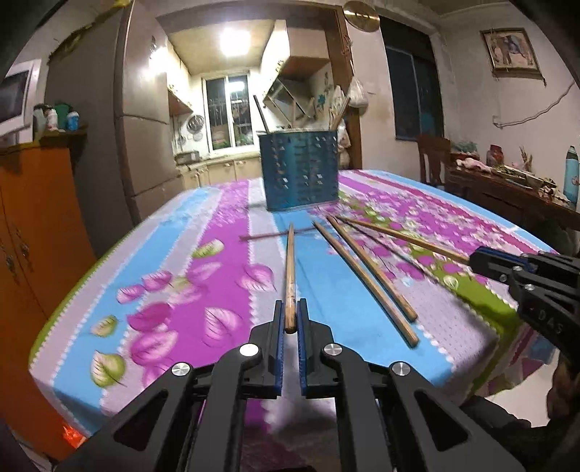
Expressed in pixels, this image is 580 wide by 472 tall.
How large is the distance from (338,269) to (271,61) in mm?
2771

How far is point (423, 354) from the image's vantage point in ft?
0.376

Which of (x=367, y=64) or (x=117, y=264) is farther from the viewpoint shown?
(x=367, y=64)

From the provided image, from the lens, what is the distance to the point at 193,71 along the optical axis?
240.4 centimetres

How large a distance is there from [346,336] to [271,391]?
8.7cm

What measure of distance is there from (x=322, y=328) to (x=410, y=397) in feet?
0.175

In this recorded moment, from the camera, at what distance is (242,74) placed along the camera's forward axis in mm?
2816

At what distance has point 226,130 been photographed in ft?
10.605

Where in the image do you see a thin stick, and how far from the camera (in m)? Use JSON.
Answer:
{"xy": [268, 235], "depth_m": 0.306}

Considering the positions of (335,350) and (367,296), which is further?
(367,296)

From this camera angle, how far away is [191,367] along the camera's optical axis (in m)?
0.068

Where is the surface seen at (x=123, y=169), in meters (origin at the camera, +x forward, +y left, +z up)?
(0.677, 0.670, 0.314)

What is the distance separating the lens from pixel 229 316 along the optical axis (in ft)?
0.555

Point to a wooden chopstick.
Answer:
[290, 269]

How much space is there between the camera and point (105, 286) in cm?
21.4

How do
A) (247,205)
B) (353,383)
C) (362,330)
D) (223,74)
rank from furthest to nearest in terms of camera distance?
(223,74)
(247,205)
(362,330)
(353,383)

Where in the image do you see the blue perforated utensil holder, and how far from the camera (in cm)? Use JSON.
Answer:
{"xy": [300, 171], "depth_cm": 37.5}

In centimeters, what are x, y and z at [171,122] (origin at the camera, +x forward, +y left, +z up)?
(270.8, 182.1, 193.0)

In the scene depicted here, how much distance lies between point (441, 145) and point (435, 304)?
7.217 feet

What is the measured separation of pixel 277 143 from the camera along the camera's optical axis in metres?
0.346
